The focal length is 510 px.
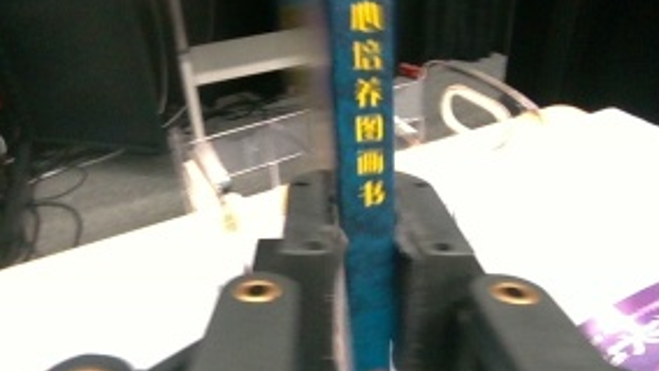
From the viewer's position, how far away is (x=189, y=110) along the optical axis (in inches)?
74.50

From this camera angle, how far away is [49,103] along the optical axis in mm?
1762

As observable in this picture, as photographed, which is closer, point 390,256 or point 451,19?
point 390,256

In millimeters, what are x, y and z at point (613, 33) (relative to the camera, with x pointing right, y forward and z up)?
(843, 1526, 452)

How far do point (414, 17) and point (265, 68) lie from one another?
868mm

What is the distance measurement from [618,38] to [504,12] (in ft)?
4.100

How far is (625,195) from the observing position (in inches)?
20.56

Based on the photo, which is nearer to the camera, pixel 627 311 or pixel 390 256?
pixel 390 256

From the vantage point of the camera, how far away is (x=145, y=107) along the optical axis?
5.463 feet

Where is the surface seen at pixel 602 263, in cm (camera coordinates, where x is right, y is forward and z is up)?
(23.4, 44.2, -6.7)

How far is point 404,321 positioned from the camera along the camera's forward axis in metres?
0.084

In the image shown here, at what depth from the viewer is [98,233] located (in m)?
1.563

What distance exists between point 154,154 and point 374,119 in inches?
72.08

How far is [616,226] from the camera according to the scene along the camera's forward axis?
484 millimetres

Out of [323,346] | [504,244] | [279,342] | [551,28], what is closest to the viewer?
[279,342]

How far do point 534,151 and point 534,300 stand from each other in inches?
22.55

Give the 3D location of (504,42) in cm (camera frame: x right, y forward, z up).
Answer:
(94.5, 276.3, 77.4)

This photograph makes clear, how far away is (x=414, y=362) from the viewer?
0.277 feet

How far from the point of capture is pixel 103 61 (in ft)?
5.265

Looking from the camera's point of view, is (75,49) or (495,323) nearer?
(495,323)

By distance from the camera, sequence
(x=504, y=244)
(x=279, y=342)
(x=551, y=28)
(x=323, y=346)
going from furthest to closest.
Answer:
(x=551, y=28), (x=504, y=244), (x=323, y=346), (x=279, y=342)

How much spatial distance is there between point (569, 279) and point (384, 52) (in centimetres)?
41.0

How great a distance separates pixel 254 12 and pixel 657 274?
178.3cm
